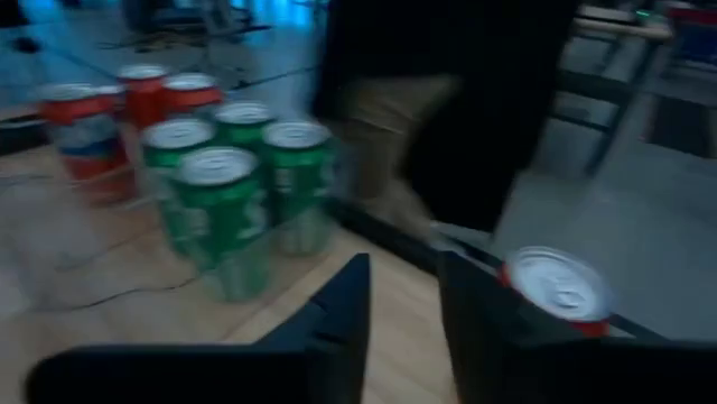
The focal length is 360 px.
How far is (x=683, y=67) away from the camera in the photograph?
3265 mm

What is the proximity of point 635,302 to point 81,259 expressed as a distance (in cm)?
184.9

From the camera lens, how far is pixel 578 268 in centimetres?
22.3

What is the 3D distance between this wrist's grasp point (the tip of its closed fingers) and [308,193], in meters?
0.224

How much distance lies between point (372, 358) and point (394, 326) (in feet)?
0.123

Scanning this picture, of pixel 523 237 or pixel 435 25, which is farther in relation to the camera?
pixel 523 237

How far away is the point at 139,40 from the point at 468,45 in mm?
3748

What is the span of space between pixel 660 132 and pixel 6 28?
380.7 cm

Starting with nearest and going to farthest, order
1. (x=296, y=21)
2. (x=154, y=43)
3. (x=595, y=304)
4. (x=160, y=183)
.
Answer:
(x=595, y=304), (x=160, y=183), (x=154, y=43), (x=296, y=21)

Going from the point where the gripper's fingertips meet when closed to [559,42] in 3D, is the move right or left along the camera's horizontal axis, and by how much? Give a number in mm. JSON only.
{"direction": "right", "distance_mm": 595}

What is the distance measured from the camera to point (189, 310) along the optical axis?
12.49 inches

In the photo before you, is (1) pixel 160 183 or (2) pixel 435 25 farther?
(2) pixel 435 25

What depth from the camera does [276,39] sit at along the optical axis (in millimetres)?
4492

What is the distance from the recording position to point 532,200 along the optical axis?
206.0 cm

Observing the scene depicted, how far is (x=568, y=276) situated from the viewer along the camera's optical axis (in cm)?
21.4

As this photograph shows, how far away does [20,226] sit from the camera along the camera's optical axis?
0.388 metres

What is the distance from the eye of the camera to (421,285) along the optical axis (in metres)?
0.361

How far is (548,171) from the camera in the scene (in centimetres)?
234.3

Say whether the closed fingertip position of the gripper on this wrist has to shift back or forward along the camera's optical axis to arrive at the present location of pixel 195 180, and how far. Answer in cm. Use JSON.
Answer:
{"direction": "forward", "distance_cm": 15.0}

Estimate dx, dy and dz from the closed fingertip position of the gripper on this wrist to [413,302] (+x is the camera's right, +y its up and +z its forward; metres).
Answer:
(0.038, -0.075, 0.234)

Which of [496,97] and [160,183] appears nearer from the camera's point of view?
[160,183]

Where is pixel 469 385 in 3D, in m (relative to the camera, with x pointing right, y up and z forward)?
(0.023, -0.039, 0.076)

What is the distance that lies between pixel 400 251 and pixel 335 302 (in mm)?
319

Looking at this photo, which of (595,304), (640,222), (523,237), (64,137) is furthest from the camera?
(640,222)

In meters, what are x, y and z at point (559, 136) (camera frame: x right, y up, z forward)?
(1.486, 0.500, 2.730)

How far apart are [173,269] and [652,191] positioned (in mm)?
2740

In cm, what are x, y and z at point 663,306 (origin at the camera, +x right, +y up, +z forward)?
(124.1, -42.9, 148.4)
